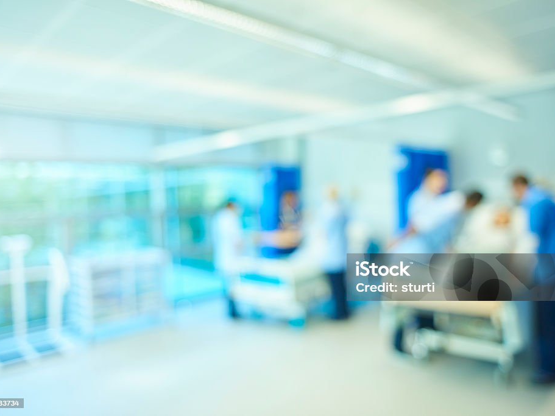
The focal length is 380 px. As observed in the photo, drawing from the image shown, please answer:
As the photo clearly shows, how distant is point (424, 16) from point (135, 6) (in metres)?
1.69

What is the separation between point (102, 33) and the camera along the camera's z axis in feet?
7.55

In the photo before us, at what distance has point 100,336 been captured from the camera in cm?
372

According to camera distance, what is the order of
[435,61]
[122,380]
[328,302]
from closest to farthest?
[122,380]
[435,61]
[328,302]

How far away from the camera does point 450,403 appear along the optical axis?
2087 millimetres

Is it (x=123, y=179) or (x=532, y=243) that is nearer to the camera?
(x=532, y=243)

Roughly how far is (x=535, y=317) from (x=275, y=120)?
379cm

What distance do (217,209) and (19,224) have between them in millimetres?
3270

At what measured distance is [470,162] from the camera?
15.1ft

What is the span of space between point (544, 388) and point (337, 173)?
3.88 metres

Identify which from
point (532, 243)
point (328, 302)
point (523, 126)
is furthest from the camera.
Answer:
point (328, 302)

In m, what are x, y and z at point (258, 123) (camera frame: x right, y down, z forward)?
(-0.26, -1.15, 5.19)

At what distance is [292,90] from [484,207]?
8.11ft

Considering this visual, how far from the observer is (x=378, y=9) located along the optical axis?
224 centimetres

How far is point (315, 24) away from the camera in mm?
2361

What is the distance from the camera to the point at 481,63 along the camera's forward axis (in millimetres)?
3315

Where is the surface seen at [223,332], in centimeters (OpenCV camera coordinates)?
(-53, 124, 379)

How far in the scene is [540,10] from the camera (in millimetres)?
2299

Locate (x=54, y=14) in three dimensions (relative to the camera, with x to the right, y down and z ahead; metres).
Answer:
(-1.18, -1.02, 2.04)

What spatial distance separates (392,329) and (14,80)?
3445mm

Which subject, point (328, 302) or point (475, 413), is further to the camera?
point (328, 302)

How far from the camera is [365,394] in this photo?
7.42ft

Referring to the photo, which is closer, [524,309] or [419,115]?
[524,309]
